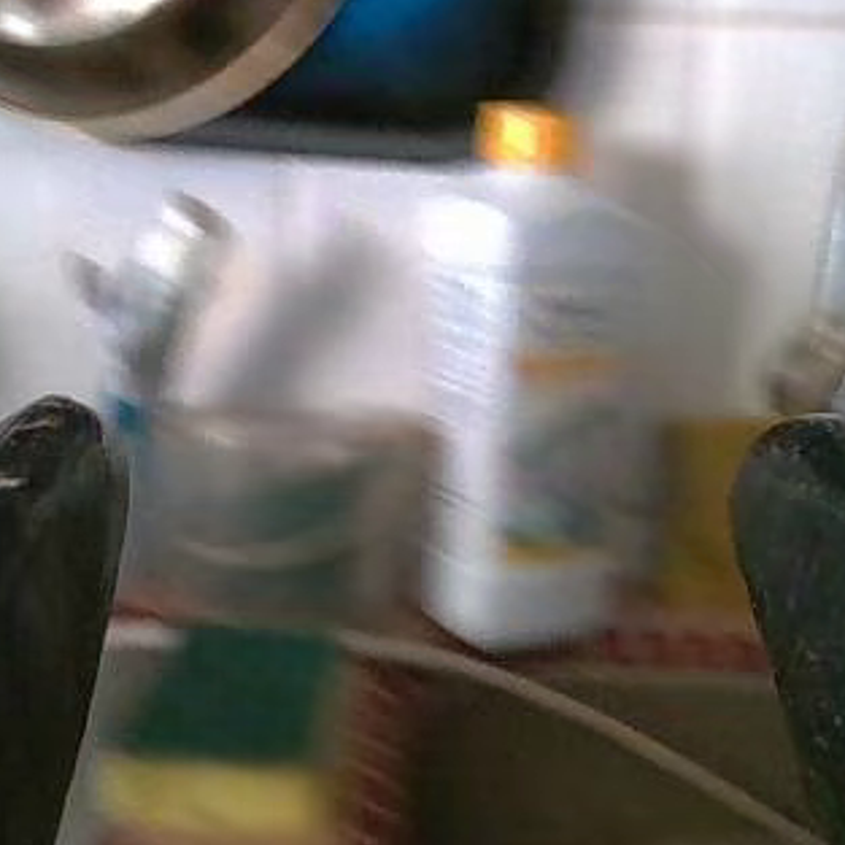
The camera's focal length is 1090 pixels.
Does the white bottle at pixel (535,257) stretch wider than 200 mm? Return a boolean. false
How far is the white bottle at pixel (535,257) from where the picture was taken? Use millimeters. 434 mm
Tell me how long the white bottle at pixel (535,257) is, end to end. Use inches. 9.0 in
